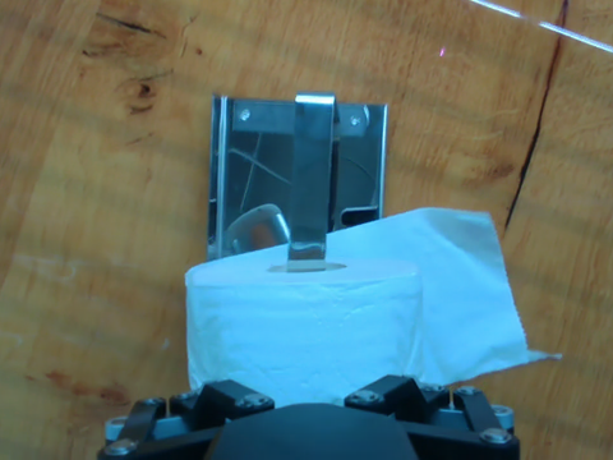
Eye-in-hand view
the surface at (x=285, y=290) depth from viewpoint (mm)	203
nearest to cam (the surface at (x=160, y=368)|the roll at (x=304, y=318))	roll at (x=304, y=318)
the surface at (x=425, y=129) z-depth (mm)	345
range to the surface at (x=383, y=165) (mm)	340
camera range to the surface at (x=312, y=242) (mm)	266
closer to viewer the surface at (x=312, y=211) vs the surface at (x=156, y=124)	surface at (x=312, y=211)
